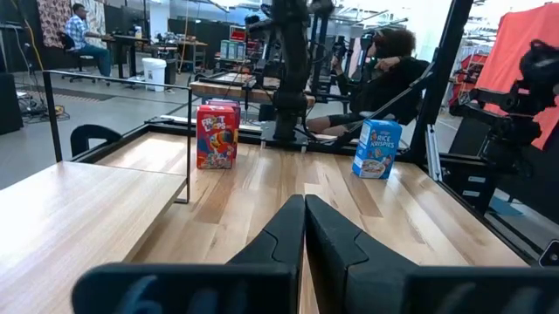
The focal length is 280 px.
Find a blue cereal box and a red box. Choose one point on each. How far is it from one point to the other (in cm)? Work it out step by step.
Blue cereal box: at (381, 132), depth ≈ 59.5 cm
Red box: at (216, 117), depth ≈ 54.7 cm
Offset across the image ≈ 33.7 cm
Depth offset = 59.5 - 54.7 = 4.8 cm
Distance = sqrt(offset across the image^2 + depth offset^2) = sqrt(33.7^2 + 4.8^2) = 34.0 cm
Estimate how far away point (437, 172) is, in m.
0.679
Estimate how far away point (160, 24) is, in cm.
453.2
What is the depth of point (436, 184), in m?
0.643
